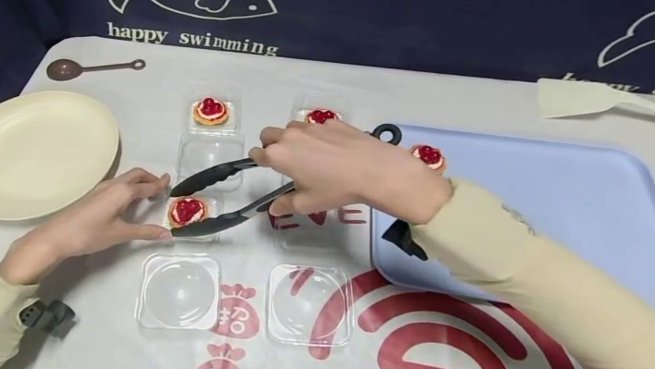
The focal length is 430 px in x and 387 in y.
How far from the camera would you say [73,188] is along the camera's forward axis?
1.486 ft

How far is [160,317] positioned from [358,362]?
0.186 meters

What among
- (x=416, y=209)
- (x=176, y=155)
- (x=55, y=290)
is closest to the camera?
(x=416, y=209)

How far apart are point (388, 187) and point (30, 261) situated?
0.920 ft

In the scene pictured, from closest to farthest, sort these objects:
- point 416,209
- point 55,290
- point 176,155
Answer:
point 416,209, point 55,290, point 176,155

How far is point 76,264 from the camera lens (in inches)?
16.53

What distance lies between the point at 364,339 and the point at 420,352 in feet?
0.160

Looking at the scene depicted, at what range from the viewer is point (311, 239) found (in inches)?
18.91

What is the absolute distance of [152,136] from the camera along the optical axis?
1.675 ft

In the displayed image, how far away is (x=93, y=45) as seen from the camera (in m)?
0.573

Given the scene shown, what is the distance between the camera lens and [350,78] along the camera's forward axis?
1.997ft

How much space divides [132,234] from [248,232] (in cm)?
12.6

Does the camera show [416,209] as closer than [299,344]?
Yes

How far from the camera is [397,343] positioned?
442mm

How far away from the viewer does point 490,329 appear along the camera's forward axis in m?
0.461

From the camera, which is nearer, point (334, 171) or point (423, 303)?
point (334, 171)

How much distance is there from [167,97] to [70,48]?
195mm

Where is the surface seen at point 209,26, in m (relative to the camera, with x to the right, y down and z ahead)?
(-0.158, -0.242, 0.562)

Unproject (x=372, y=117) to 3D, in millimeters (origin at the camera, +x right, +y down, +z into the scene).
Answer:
(56, -96, 574)

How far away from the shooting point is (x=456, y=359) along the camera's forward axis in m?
0.442

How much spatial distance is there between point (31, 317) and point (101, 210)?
106mm

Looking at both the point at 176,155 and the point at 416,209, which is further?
the point at 176,155

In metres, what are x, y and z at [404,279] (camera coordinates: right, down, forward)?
(0.070, 0.099, 0.457)
